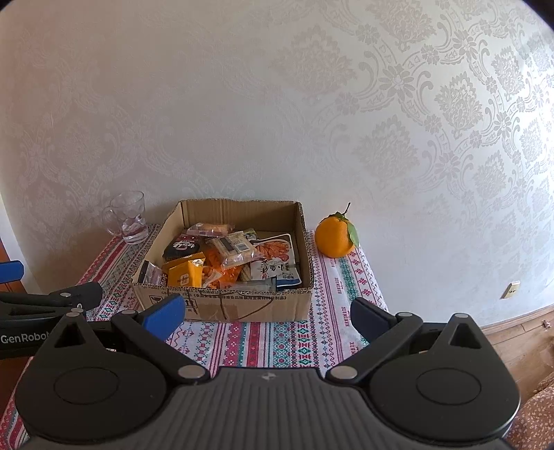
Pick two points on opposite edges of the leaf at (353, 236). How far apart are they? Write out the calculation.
True size ~ 4.8 cm
Edge pixels: (349, 222), (356, 246)
Size in pixels = sqrt((356 - 349)**2 + (246 - 222)**2) = 25 px
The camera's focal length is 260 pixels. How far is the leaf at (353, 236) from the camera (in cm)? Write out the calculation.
Distance from the camera = focal length * true size / size in pixels = 260 * 4.8 / 25 = 49.9 cm
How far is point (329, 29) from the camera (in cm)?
34.5
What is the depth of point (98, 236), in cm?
58.0
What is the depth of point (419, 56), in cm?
35.4
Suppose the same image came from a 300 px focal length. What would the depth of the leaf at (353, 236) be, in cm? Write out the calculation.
Distance from the camera = focal length * true size / size in pixels = 300 * 4.8 / 25 = 57.6 cm
